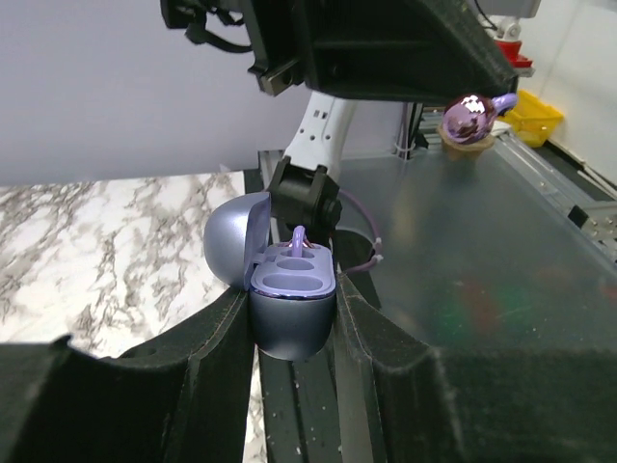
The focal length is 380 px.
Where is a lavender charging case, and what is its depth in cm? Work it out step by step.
Position in the image: (292, 303)
Edges: (233, 200), (323, 345)
Size in the image = sqrt((323 - 233)^2 + (345 - 200)^2) = 171 px
Physical size: about 5.3 cm
Depth = focal length * physical size / size in the image = 380 * 5.3 / 171 = 11.8 cm
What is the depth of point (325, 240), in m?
0.504
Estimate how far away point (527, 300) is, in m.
0.503
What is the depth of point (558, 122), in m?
2.490
